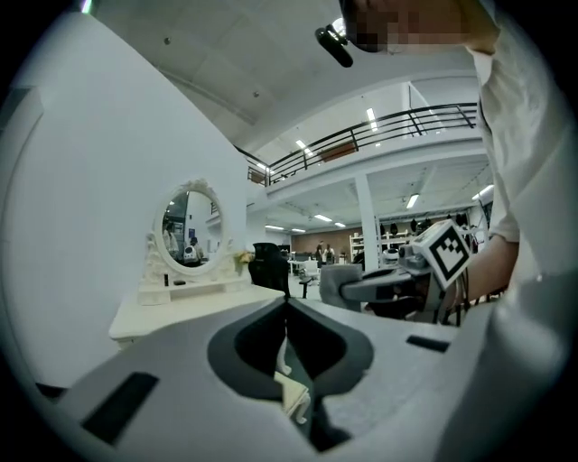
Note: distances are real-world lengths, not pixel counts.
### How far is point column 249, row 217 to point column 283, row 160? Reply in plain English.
Point column 283, row 160 lies at a distance from point column 249, row 217 of about 207 cm.

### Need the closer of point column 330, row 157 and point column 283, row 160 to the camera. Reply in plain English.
Between point column 330, row 157 and point column 283, row 160, the one closer to the camera is point column 330, row 157.

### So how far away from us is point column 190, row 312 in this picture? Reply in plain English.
Relative to the camera, point column 190, row 312 sits at a depth of 52 cm.

